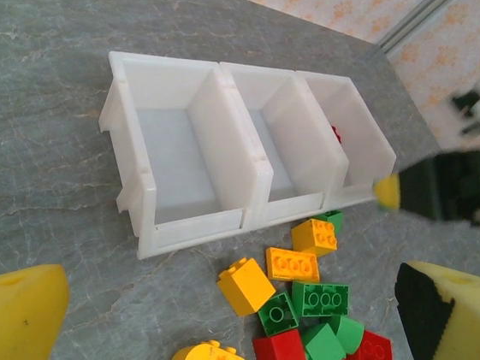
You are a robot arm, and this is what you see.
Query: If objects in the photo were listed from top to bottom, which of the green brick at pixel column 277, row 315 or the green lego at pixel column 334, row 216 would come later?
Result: The green brick.
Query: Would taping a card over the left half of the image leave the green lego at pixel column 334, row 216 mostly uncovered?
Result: Yes.
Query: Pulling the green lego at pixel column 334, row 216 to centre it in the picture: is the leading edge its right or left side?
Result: Left.
